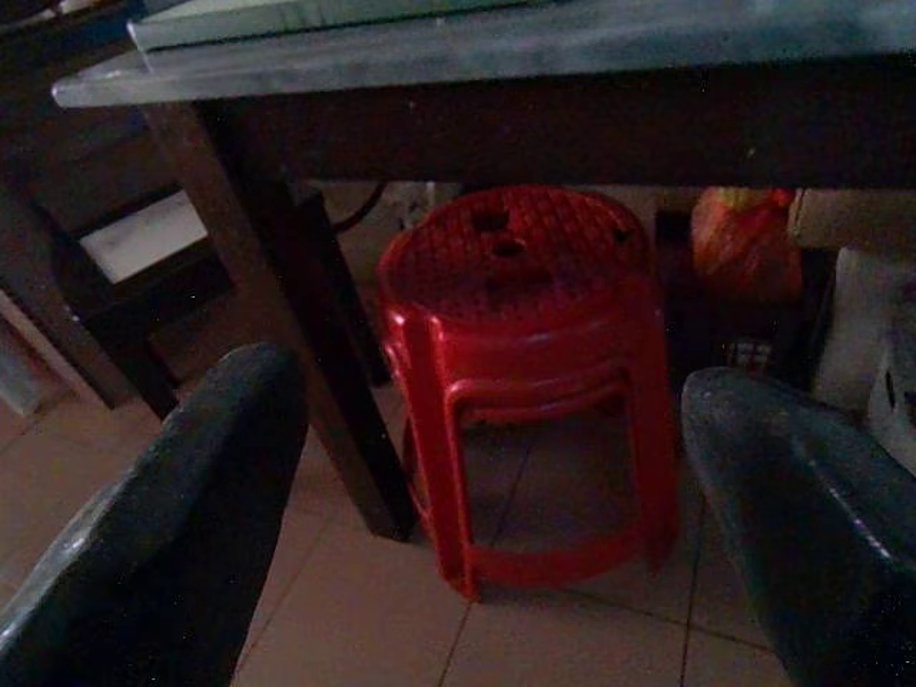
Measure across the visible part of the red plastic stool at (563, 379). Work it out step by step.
Real size ~ 27.5 cm
Opposite edges: (406, 409), (666, 360)
Size in the image = sqrt((666 - 406)**2 + (409 - 360)**2) = 265 px
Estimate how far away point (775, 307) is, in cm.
87.3
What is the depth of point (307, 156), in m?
0.45
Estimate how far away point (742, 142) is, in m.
0.31
